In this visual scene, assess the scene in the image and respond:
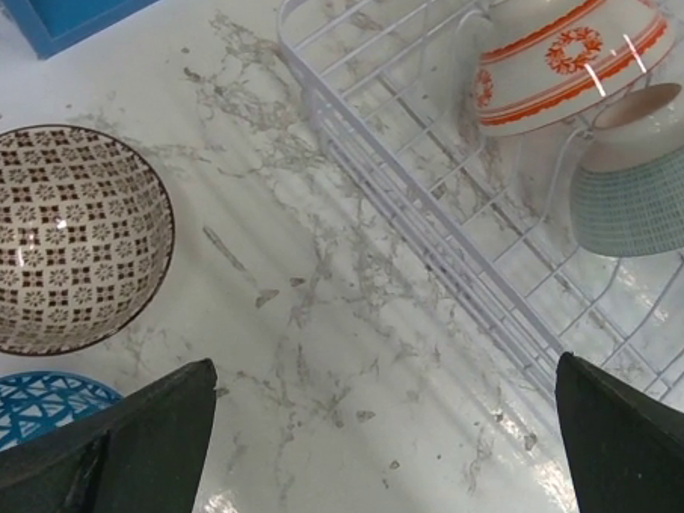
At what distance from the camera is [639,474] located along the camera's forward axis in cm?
9.3

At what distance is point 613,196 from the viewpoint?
29.8 cm

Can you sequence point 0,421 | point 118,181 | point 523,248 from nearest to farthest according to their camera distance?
point 0,421, point 118,181, point 523,248

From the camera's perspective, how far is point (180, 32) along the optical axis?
40.2cm

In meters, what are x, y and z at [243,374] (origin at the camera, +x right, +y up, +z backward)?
(-0.056, -0.069, -0.346)

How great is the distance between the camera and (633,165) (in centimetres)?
29.2

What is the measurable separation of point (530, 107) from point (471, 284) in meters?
0.120

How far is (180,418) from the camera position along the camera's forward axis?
0.126 m

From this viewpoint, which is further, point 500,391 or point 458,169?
point 458,169

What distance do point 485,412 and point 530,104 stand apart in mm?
181

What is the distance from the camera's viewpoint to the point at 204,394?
0.141 meters

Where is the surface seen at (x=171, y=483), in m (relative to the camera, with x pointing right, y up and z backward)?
(-0.034, -0.046, -0.119)

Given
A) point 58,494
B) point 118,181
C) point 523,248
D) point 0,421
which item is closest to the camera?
point 58,494

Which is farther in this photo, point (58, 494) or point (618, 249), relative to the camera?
point (618, 249)

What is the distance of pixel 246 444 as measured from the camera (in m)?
0.335

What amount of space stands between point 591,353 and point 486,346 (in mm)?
71

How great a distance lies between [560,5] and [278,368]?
0.810 feet

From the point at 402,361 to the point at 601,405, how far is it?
9.78 inches

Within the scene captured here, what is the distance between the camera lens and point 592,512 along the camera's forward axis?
0.115 meters

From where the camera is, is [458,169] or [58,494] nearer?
[58,494]

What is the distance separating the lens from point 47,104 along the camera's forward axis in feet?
1.246

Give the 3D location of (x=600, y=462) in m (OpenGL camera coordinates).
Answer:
(0.051, -0.041, -0.111)
